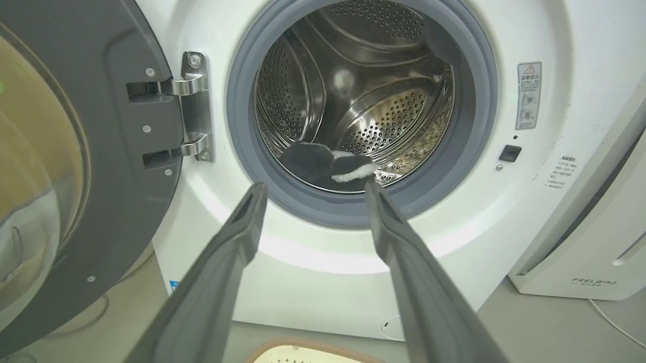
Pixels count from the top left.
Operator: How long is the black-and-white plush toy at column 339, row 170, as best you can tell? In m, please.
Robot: Estimated 0.180m.
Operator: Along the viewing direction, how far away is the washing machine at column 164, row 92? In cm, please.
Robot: About 26.8cm.
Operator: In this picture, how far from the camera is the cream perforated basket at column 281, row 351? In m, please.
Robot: About 0.392m from the camera.
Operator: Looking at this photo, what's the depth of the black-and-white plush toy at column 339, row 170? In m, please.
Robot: That's 0.483m.
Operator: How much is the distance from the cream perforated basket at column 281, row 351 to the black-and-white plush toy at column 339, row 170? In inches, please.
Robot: Roughly 12.7in in a straight line.
